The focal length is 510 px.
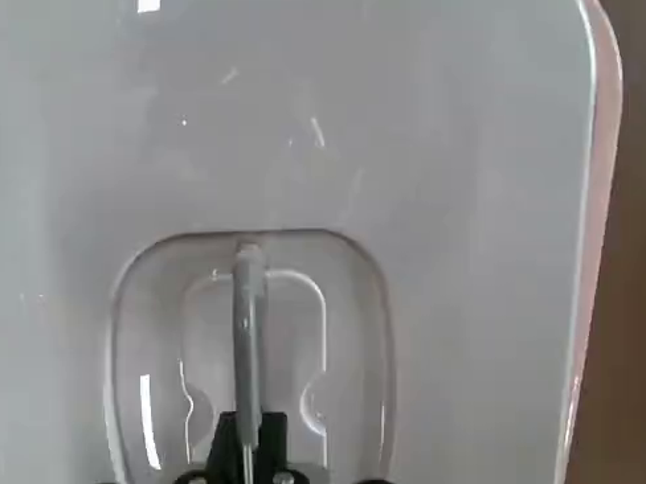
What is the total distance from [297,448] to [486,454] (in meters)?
0.067

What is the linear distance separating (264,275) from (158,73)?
6.6cm

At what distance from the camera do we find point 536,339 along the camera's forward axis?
0.176 metres

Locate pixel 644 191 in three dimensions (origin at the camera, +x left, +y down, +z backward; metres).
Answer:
(-0.224, -0.035, -0.375)

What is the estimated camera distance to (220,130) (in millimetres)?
148

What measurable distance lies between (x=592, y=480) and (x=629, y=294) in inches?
6.39

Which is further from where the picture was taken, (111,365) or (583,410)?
(583,410)

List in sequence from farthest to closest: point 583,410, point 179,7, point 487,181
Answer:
point 583,410, point 487,181, point 179,7

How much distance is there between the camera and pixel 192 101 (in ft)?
0.476

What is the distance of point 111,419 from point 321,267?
84mm

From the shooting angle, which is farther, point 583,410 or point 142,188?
point 583,410

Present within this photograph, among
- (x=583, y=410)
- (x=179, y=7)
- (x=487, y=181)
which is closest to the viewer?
(x=179, y=7)

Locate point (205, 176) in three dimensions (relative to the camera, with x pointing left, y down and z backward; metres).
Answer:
(0.035, -0.019, -0.150)

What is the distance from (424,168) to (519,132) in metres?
0.031

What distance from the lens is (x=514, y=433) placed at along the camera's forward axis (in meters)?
0.181

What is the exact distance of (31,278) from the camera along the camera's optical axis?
14.7 centimetres

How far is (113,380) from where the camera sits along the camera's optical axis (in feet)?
0.520

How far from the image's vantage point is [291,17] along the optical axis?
0.144 metres

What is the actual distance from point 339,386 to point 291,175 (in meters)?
0.072

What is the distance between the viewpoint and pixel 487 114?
15.9cm

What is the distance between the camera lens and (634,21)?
1.139 ft

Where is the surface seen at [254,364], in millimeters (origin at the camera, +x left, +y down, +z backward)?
(20, 35, -146)

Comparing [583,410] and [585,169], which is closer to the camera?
[585,169]
